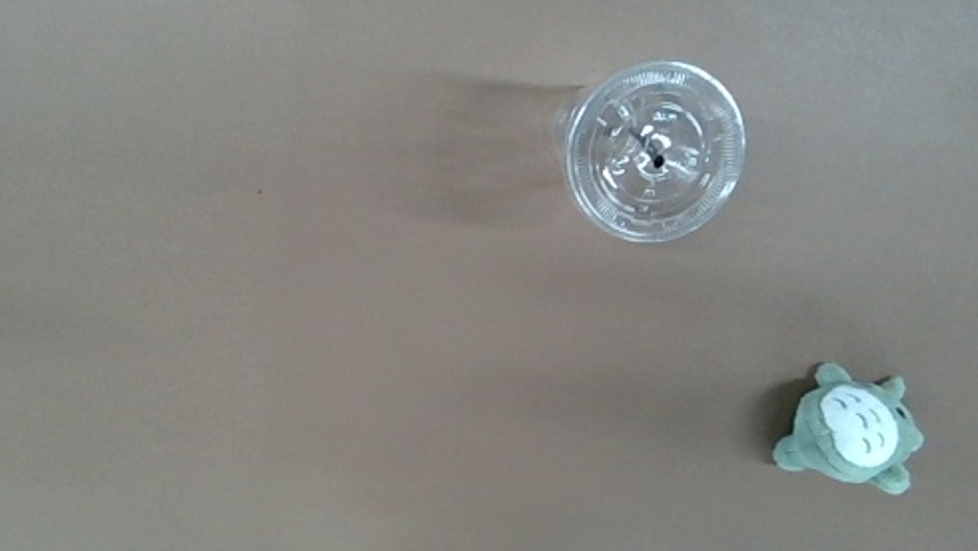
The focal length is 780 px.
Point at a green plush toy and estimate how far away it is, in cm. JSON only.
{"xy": [857, 432], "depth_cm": 57.1}
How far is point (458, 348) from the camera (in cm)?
60.3
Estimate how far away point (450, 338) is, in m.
0.60
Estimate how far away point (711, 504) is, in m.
0.66
